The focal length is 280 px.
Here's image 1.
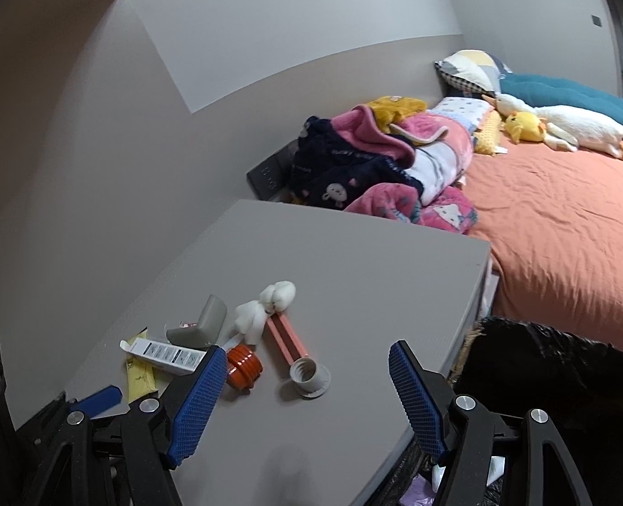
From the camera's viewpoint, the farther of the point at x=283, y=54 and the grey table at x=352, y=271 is the point at x=283, y=54.
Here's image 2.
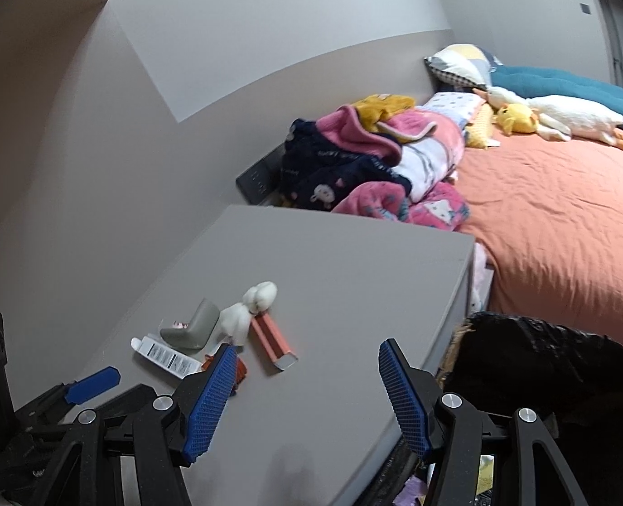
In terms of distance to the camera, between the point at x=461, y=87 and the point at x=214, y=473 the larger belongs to the point at x=461, y=87.
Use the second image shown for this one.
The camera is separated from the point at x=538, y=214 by 574 mm.
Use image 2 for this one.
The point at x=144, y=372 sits 310 mm from the camera.
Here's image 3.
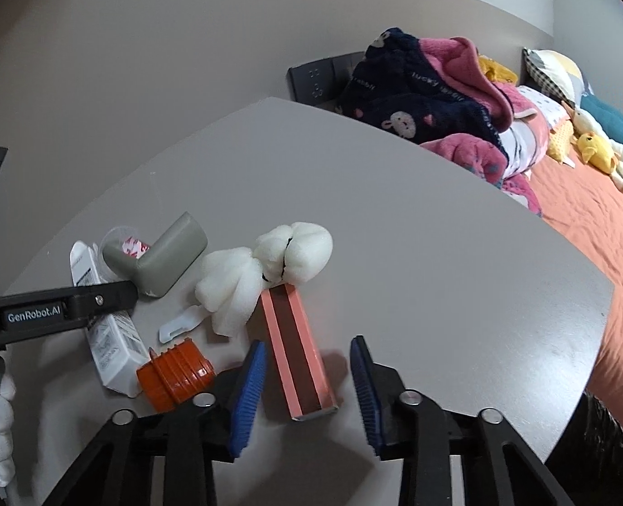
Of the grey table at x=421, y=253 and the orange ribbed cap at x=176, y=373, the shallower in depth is the orange ribbed cap.
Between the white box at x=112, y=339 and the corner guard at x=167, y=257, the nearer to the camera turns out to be the white box.
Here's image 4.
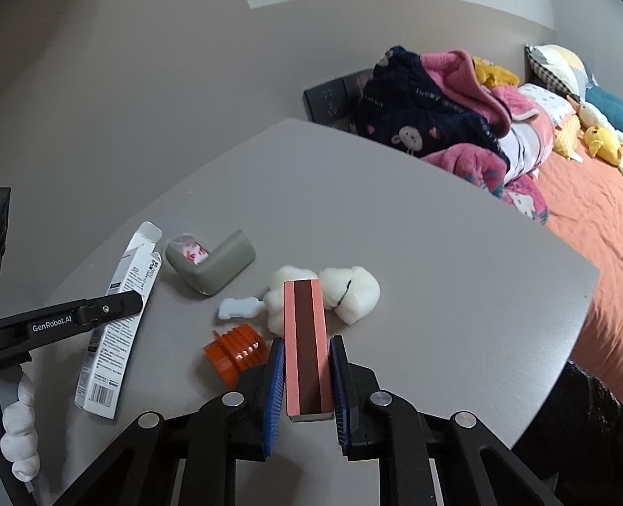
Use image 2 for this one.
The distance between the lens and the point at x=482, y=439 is 57 mm.
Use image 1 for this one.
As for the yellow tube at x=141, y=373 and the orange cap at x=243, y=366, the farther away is the yellow tube.
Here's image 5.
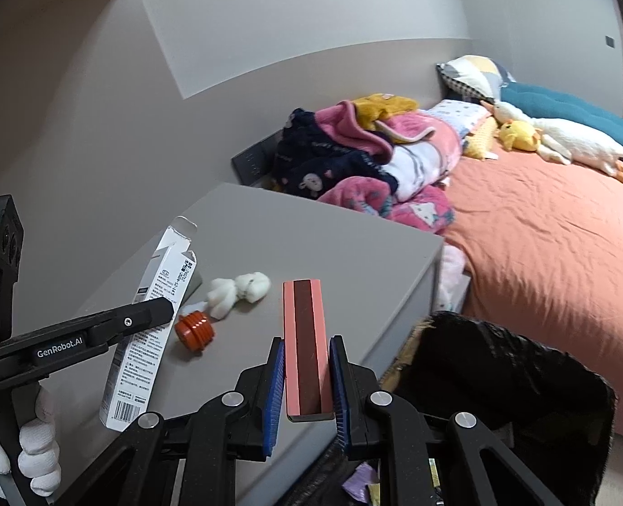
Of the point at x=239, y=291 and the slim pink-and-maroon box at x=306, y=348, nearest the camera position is the slim pink-and-maroon box at x=306, y=348.
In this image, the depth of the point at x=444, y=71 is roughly 1201 mm.
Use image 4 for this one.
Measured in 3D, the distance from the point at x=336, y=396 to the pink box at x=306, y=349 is 28 mm.
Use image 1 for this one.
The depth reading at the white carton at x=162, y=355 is 266 mm.
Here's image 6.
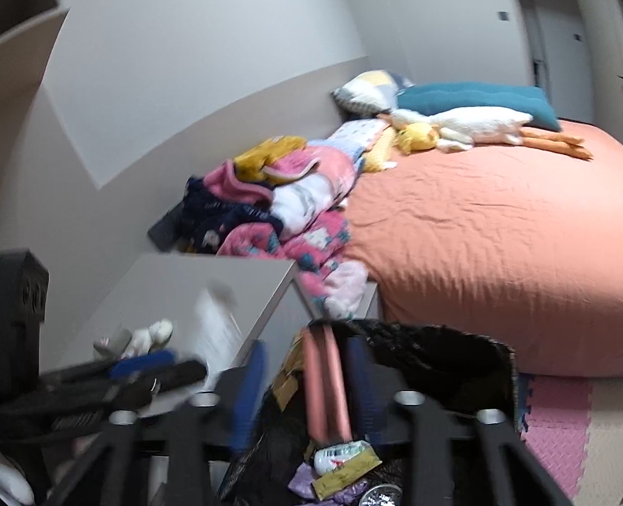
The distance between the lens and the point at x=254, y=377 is 91 mm.
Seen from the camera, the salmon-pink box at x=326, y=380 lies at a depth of 96 mm.
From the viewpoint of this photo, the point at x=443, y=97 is 1346 mm away.
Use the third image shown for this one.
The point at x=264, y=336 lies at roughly 141 mm from the camera.
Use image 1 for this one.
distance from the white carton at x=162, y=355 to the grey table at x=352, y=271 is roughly 237 mm
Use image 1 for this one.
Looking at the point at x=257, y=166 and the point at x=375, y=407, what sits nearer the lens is the point at x=375, y=407.
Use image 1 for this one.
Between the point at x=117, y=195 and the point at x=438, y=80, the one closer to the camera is the point at x=117, y=195.
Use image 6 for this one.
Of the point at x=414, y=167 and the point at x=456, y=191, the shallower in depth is the point at x=456, y=191.
